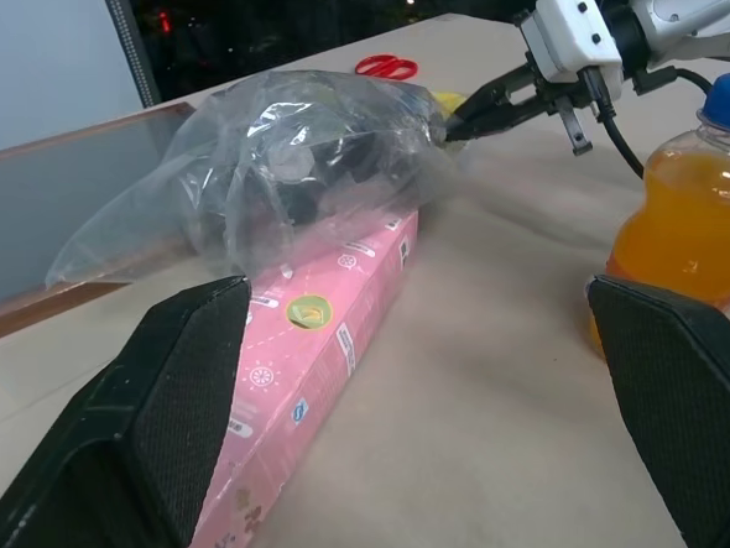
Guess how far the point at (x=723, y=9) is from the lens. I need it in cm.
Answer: 26.0
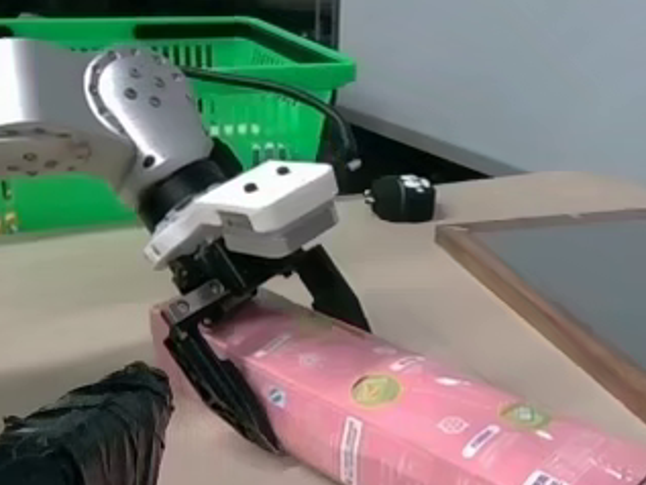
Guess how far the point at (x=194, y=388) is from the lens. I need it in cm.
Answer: 38.4
